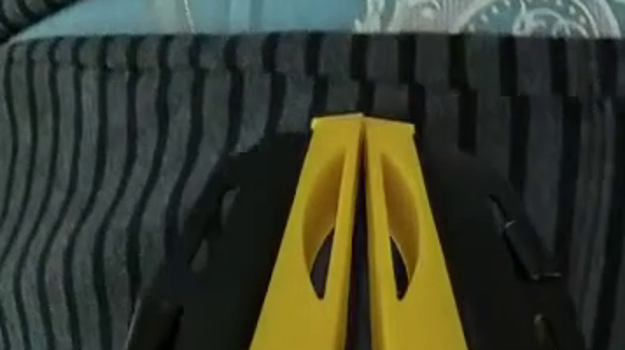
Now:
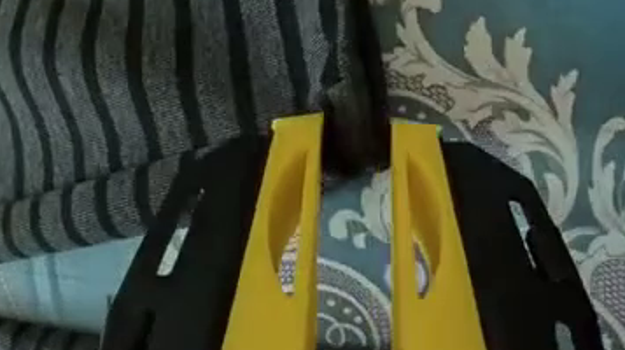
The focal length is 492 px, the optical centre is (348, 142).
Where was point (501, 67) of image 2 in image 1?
out of view
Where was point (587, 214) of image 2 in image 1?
out of view
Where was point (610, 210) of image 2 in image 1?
out of view
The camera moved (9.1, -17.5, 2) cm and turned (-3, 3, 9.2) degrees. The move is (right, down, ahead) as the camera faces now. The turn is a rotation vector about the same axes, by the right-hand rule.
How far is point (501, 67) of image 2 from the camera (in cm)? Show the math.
Same point in image 1: out of view, so can't triangulate
Depth by eye: about 20.4 cm
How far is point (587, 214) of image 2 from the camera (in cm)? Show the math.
Same point in image 1: out of view, so can't triangulate
Depth by eye: about 19.5 cm
